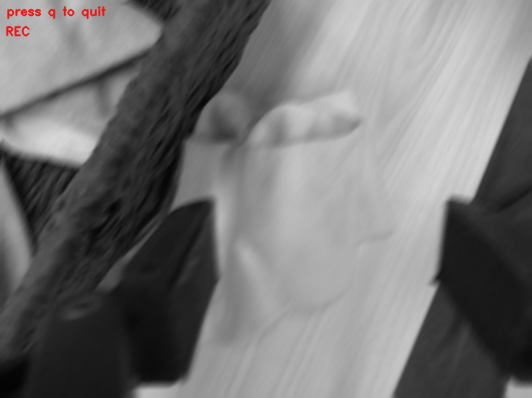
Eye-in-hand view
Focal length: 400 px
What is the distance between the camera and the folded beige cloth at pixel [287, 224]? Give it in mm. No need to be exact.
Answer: 205 mm.
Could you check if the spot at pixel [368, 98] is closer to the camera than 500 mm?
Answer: Yes.
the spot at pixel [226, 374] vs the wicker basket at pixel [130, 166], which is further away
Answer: The spot at pixel [226, 374].
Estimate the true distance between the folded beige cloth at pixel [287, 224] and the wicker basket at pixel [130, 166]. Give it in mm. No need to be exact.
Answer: 125 mm.
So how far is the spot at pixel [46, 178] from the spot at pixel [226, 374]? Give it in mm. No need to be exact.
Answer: 124 mm.
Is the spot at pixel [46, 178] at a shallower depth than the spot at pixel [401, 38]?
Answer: Yes.
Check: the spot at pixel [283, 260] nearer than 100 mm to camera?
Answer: No.
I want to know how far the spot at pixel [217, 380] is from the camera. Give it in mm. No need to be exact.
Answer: 194 mm.
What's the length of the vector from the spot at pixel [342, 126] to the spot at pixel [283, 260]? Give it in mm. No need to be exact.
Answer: 75 mm.
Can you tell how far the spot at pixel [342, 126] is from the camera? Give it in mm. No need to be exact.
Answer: 197 mm.
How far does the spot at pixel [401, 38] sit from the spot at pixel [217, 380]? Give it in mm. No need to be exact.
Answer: 212 mm.
